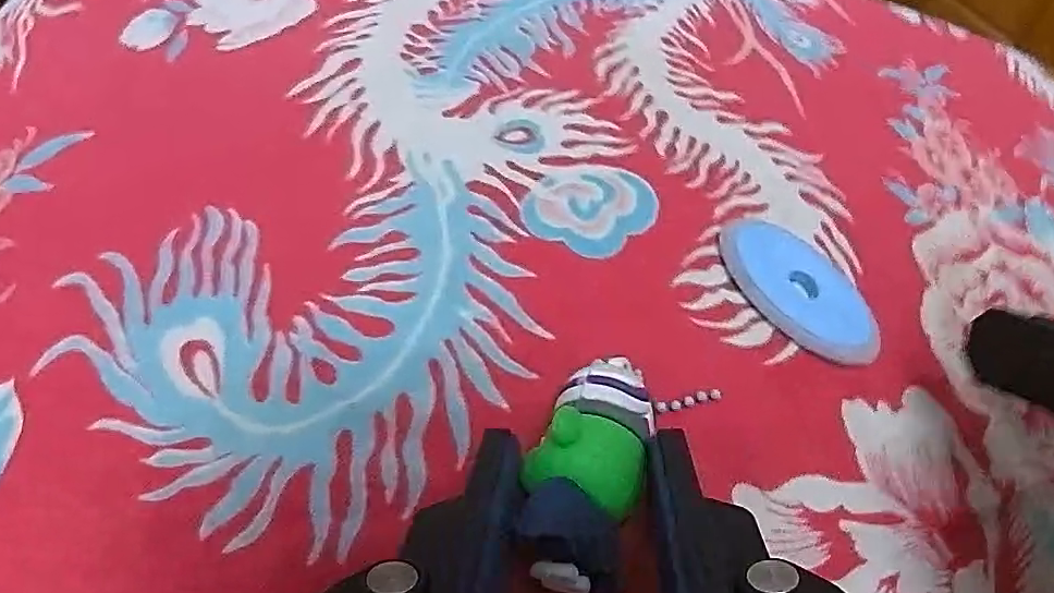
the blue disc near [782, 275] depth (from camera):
0.177 m
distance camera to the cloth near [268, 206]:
0.159 m
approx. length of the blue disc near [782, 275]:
0.054 m
